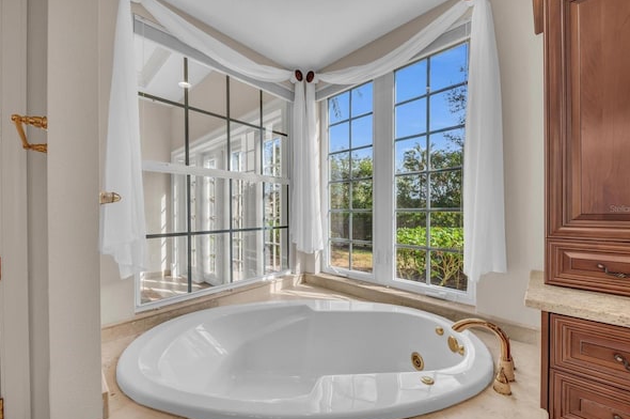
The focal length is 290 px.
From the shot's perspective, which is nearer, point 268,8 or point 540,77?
point 540,77

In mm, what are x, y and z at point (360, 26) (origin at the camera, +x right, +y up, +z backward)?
(302, 1235, -1984)

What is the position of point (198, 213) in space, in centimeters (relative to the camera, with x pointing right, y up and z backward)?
(-80, -3, -198)

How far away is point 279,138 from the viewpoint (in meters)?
2.58

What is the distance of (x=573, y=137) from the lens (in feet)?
3.14

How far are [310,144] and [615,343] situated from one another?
6.65 ft

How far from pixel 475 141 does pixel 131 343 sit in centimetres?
191

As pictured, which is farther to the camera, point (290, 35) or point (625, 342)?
point (290, 35)

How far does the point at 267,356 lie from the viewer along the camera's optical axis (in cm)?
178

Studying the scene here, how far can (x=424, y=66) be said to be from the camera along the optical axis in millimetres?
1955

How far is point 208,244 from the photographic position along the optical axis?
2.06 metres

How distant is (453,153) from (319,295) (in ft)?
4.41

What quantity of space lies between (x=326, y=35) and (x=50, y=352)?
7.25 feet

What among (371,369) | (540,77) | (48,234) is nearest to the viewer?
(48,234)

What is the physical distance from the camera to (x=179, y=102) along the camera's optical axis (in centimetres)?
187

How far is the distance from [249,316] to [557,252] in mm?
1503

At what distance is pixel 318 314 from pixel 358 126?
1462mm

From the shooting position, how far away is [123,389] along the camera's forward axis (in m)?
0.99

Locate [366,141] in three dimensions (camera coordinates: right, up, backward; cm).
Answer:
(40, 53, -231)

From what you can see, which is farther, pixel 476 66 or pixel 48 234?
pixel 476 66

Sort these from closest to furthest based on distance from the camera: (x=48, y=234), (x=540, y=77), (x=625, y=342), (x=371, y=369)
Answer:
(x=48, y=234), (x=625, y=342), (x=540, y=77), (x=371, y=369)

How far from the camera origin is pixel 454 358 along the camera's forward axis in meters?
1.42

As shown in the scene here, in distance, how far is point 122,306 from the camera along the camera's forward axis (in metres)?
1.53
